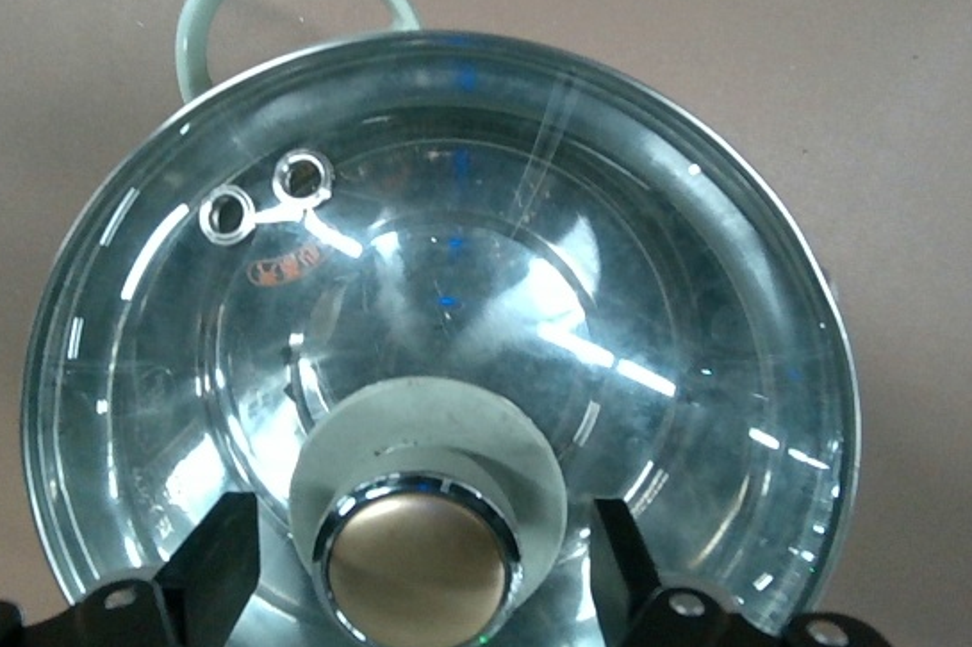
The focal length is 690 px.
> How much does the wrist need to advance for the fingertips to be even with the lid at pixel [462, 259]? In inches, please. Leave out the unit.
3.3
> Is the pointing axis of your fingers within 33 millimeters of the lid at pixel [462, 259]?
no
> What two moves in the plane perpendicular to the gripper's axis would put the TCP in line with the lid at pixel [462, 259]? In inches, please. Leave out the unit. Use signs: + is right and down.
(0.3, -2.5)
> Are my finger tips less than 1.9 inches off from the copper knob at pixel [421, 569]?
yes
